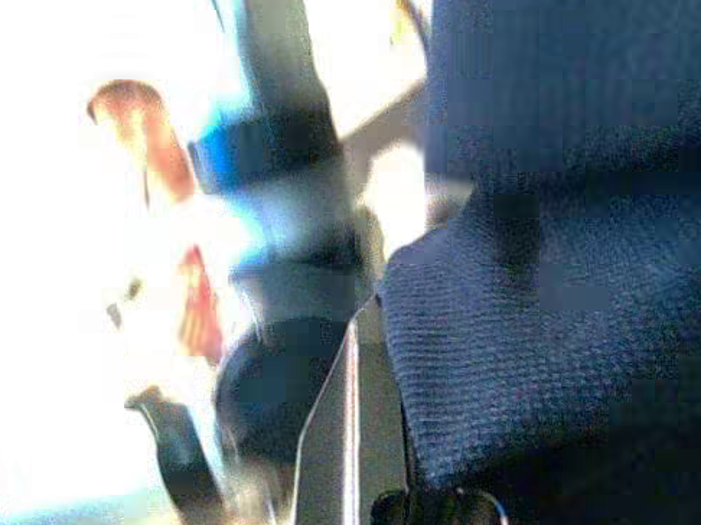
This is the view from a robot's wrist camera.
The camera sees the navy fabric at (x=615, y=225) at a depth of 6.4 centimeters.
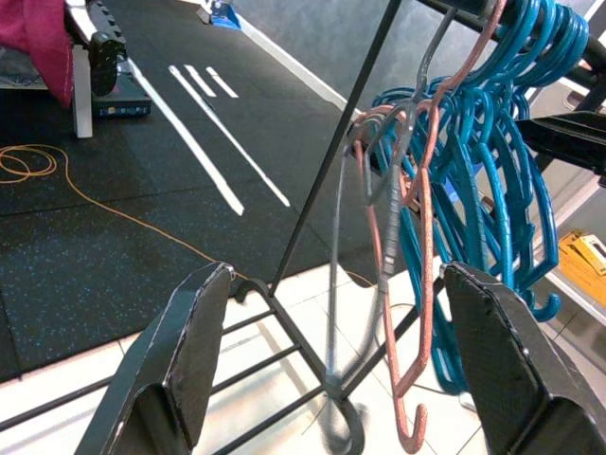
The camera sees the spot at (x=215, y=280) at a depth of 9.5 centimeters.
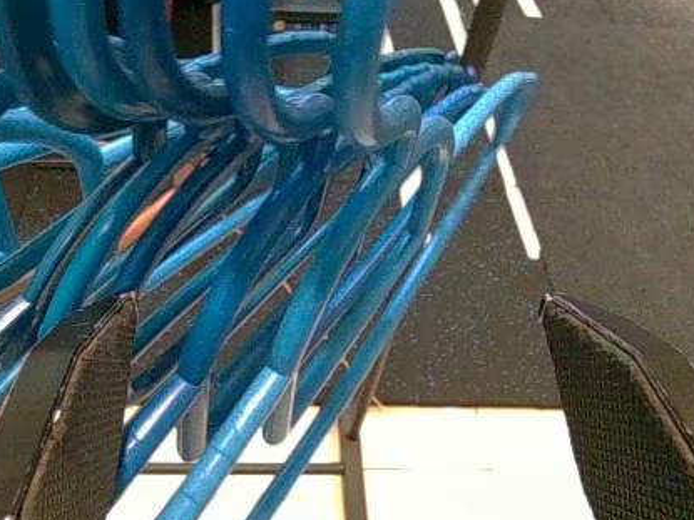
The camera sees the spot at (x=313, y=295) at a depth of 13.5 centimeters.
